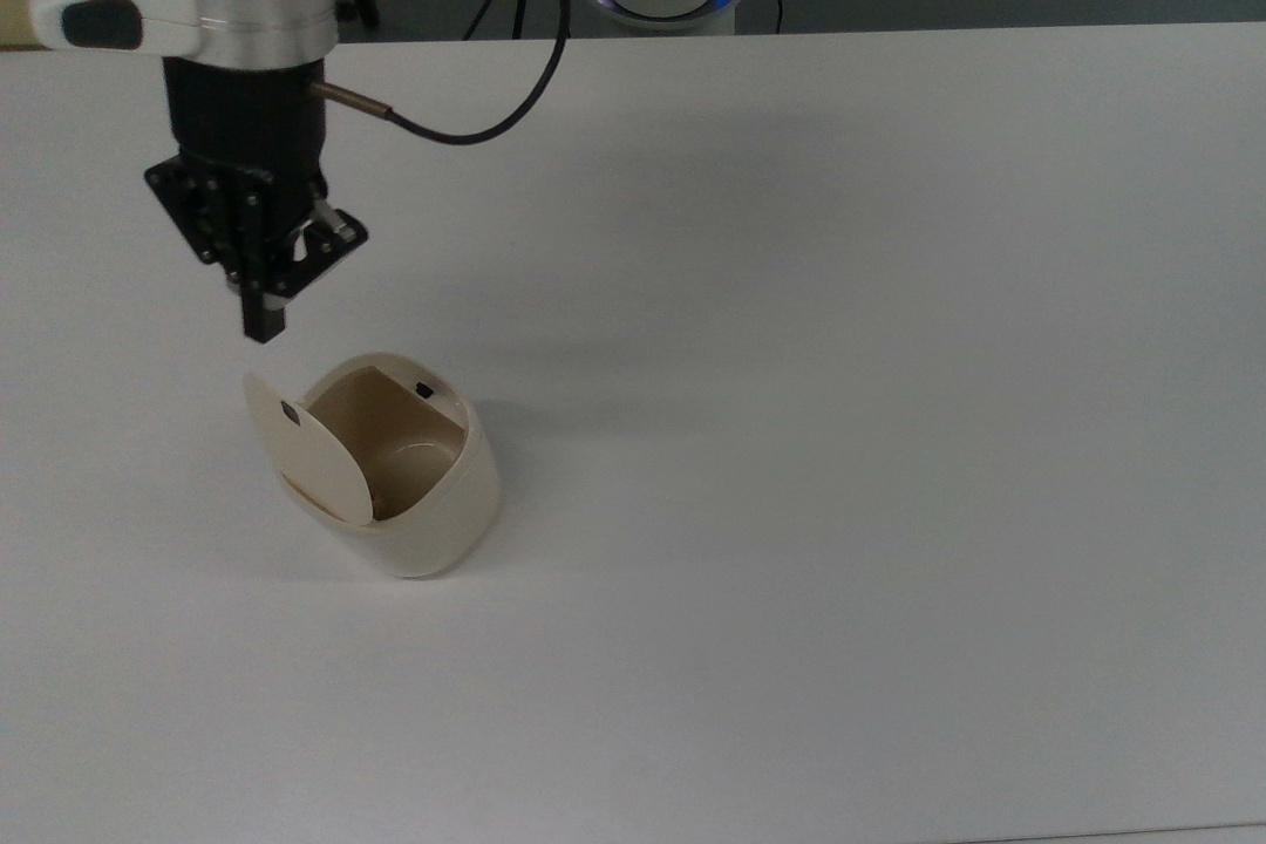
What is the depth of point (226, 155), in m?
0.516
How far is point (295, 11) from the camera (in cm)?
48.3
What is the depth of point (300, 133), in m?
0.528
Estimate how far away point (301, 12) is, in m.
0.486
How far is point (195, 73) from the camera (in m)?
0.498
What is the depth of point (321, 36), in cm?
50.4
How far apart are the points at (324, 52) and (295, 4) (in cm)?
3.2
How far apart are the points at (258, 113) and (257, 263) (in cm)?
9.8
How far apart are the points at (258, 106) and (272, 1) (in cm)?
5.4
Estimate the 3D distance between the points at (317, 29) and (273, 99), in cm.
4.0
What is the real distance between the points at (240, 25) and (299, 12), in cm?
2.7
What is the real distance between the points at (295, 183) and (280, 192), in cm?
1.2
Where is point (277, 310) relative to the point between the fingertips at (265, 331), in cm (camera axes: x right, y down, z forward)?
1.6, -1.1, -2.0
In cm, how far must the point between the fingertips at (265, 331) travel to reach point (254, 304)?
3.0
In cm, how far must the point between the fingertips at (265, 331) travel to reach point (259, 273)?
5.4
